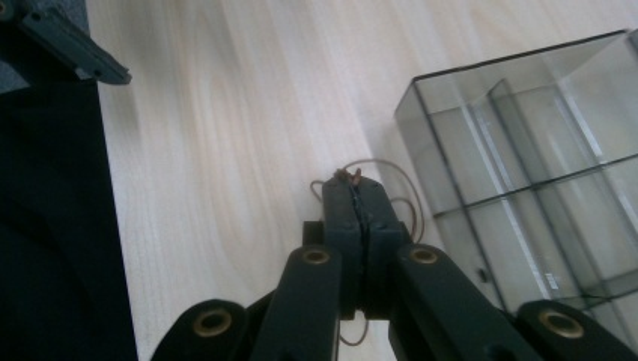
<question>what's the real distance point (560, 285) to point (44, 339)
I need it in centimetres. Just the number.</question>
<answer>29.1</answer>
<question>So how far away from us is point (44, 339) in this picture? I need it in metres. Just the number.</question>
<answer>0.188</answer>
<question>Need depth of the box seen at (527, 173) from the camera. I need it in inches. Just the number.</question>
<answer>7.4</answer>
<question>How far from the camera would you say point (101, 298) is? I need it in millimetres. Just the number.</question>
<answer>195</answer>
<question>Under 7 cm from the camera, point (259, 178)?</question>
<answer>no</answer>
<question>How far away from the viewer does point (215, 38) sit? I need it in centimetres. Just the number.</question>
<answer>20.1</answer>
